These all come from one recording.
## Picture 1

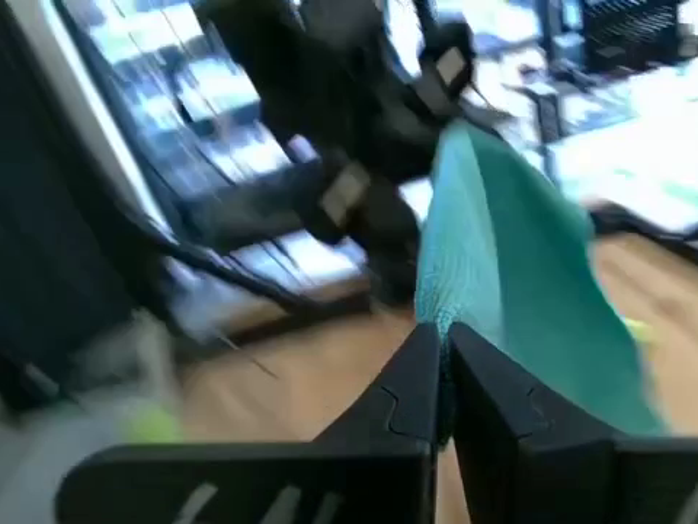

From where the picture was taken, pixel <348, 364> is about 634 mm away.
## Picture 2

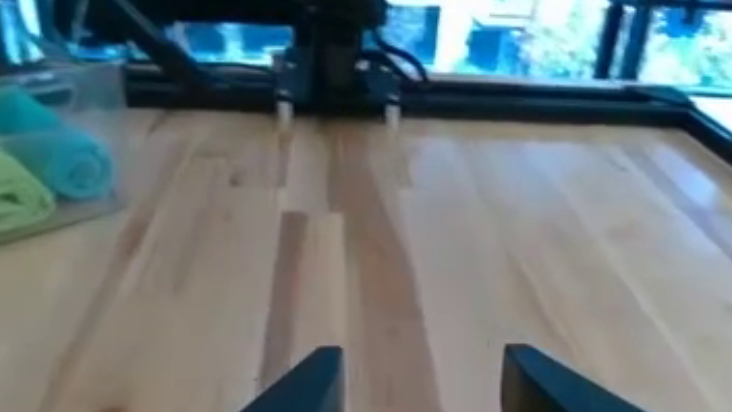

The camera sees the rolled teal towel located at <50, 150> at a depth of 453 mm.
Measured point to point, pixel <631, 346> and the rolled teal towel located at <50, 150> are 384 mm apart.
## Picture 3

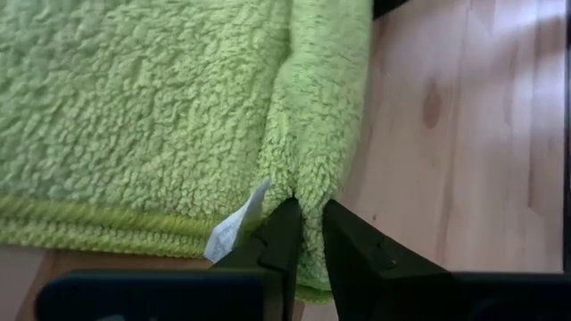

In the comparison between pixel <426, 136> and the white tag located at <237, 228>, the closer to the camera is the white tag located at <237, 228>.
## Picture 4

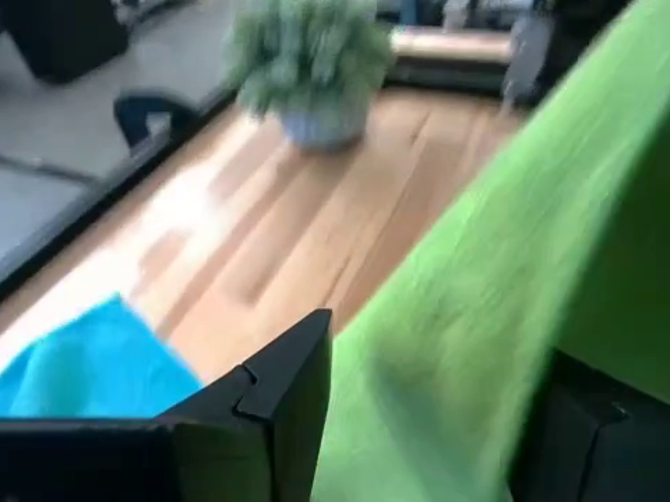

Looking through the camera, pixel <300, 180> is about 427 mm away.
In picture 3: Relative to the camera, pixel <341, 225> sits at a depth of 83 mm.
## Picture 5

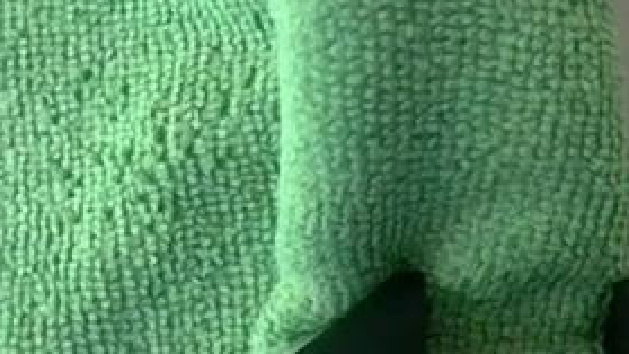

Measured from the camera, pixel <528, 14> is 93 mm away.
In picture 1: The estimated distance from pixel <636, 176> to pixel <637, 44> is 1026 mm.
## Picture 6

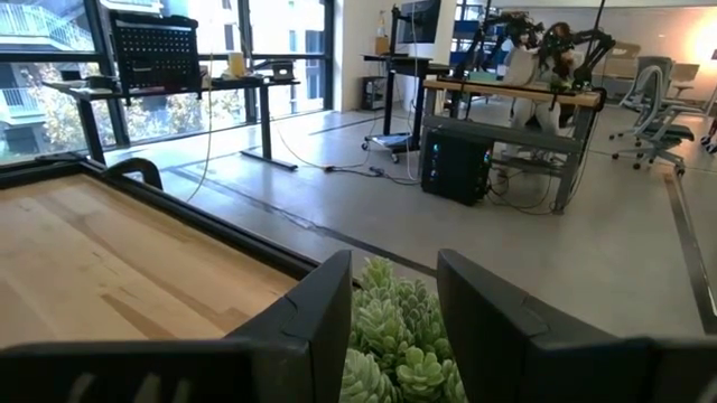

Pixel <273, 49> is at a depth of 4562 mm.
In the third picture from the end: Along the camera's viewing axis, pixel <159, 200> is 430 mm out.
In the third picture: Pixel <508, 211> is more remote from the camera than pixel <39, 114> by 159 mm.
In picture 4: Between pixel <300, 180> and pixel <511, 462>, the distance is 369 mm.
